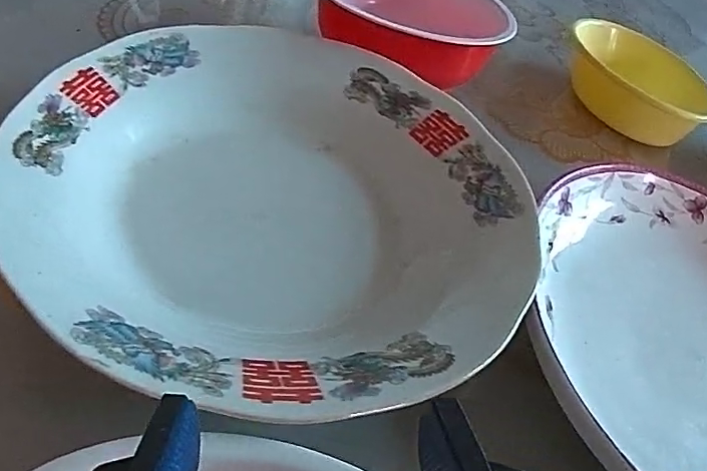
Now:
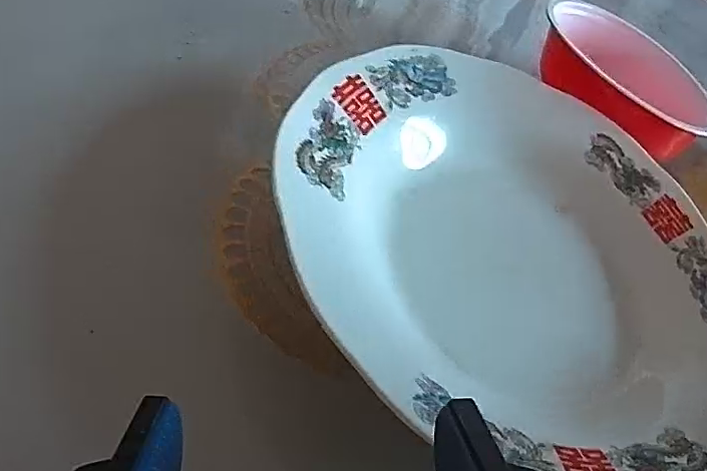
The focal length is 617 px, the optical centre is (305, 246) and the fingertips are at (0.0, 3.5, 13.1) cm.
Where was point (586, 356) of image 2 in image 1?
[344, 282]
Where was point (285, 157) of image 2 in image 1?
[0, 150]
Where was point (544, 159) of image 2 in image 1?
[300, 104]
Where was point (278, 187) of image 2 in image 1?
out of view
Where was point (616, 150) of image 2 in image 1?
[379, 80]
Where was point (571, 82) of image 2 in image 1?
[342, 28]
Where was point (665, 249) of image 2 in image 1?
[436, 162]
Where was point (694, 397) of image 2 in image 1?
[456, 302]
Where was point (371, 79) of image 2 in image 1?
[104, 68]
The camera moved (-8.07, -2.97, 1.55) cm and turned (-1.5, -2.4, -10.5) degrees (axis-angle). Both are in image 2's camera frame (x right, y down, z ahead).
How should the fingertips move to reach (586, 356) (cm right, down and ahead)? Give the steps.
In image 1: (344, 282)
Lens distortion: too large to triangulate
Estimated depth ≈ 19.8 cm
Right of the camera ≈ 9.8 cm
Down from the camera ≈ 3.8 cm
From the fingertips = (right, down, depth) − fingertips = (9.8, 3.8, 19.8) − (0.0, 3.5, 13.1) = (9.8, 0.3, 6.7) cm
Between the fingers? no
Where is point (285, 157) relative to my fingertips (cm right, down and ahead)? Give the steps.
In image 1: (0, 150)
Lens distortion: too large to triangulate
Estimated depth ≈ 17.4 cm
Right of the camera = (x − centre x) × depth / focal length = (285 − 305) × 17.4 / 617 = -0.6 cm
Down from the camera = (y − centre y) × depth / focal length = (157 − 246) × 17.4 / 617 = -2.5 cm
From the fingertips = (right, down, depth) − fingertips = (-0.6, -2.5, 17.4) − (0.0, 3.5, 13.1) = (-0.6, -6.0, 4.3) cm
Between the fingers? no
